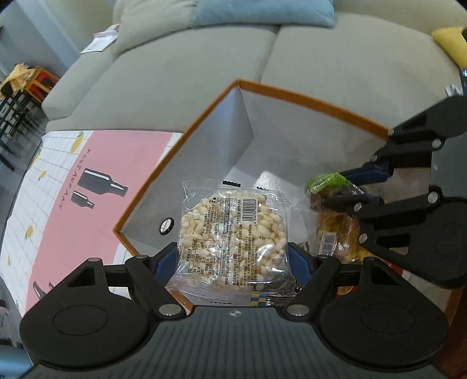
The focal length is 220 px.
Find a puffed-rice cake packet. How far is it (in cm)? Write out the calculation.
Position in the image: (233, 233)
Endpoints: (177, 241), (286, 243)
Apparent size = √((286 − 177)² + (243 − 241)²) = 109 px
Physical size ≈ 6.6 cm
Distance = focal length × physical size / apparent size = 220 × 6.6 / 109 = 13.3 cm
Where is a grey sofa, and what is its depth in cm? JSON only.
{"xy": [321, 59], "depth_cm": 35.3}
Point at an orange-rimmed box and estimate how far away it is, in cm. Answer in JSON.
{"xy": [306, 100], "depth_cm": 18.9}
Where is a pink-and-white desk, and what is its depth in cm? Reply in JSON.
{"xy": [72, 204], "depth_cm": 37.4}
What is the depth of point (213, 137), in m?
0.24
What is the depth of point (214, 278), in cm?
11.9
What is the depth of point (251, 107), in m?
0.25
